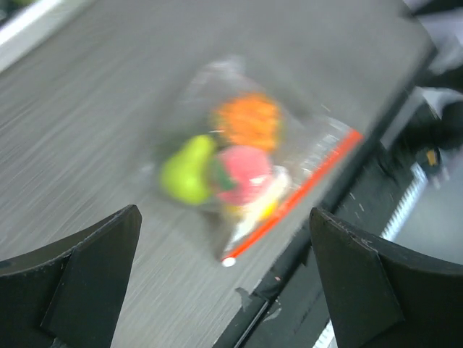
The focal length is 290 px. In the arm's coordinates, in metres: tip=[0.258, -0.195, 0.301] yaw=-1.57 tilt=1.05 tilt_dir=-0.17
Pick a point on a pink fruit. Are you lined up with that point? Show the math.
Pink fruit: pixel (241, 168)
Where the gripper would land, going straight down: (173, 215)
Error right in the image ≈ 0.063 m
Error up in the image ≈ 0.052 m
Image right, in the arm's axes = (cos(yaw), sin(yaw)) = (cos(-1.57), sin(-1.57)) = (0.001, -1.000)
Image up, in the arm's axes = (-sin(yaw), cos(yaw)) = (1.000, 0.001)
Move = error right × image right + error up × image up = 0.063 × (0.001, -1.000) + 0.052 × (1.000, 0.001) = (0.052, -0.063) m
Goal = tip + move = (0.258, -0.195) + (0.052, -0.063) = (0.310, -0.258) m
Distance to move = √(0.052² + (-0.063)²) = 0.082 m
Lined up (within 0.02 m)? 0.082 ≥ 0.02, so no
